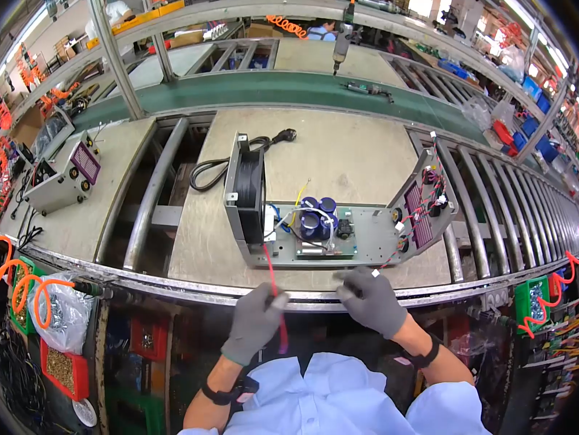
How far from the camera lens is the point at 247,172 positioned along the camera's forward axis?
12.46 inches

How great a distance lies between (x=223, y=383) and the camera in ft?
0.924

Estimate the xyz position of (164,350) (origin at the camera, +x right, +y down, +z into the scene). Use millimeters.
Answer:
(-471, 505, 637)

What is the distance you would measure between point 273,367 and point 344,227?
0.377m

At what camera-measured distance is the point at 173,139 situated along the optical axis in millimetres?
668

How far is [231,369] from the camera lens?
0.943 feet

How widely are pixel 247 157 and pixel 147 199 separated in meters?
0.412

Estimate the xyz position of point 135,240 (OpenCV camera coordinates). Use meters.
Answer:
(-0.415, 0.061, 0.493)

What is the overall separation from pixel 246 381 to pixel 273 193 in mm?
427

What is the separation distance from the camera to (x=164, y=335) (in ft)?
2.150

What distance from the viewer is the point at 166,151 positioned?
25.11 inches

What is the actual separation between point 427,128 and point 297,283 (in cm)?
84.9

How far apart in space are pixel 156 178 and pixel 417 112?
1071mm

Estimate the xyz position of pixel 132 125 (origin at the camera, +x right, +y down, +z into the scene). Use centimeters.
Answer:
(-65.4, -39.3, 70.3)

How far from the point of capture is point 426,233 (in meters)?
0.377

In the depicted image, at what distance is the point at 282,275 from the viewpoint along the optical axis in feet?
1.498

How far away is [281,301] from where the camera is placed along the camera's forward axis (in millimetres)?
359

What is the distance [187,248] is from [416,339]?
0.501m
